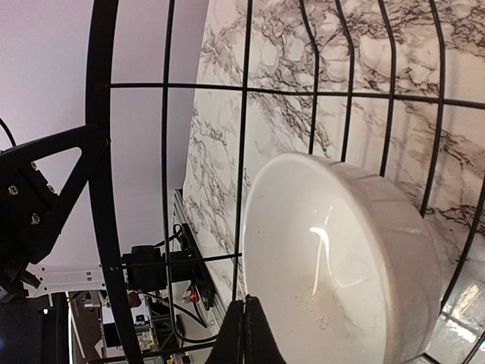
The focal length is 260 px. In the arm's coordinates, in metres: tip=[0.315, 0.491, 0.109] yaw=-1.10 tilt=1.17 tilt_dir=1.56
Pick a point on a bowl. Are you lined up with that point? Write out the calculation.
Bowl: at (340, 258)
Spot straight below the gripper: (385, 262)
Error right in the image ≈ -0.026 m
Error up in the image ≈ 0.000 m
Image right, in the arm's axes = (cos(yaw), sin(yaw)) = (cos(-1.10), sin(-1.10)) = (0.454, -0.891)
Image up, in the arm's axes = (-sin(yaw), cos(yaw)) = (0.891, 0.454)
Move = error right × image right + error up × image up = -0.026 × (0.454, -0.891) + 0.000 × (0.891, 0.454) = (-0.012, 0.023) m
Goal = tip + move = (0.315, 0.491) + (-0.012, 0.023) = (0.303, 0.514) m
Distance to move = √((-0.012)² + 0.023²) = 0.026 m
Lined up (within 0.02 m)? 0.026 ≥ 0.02, so no
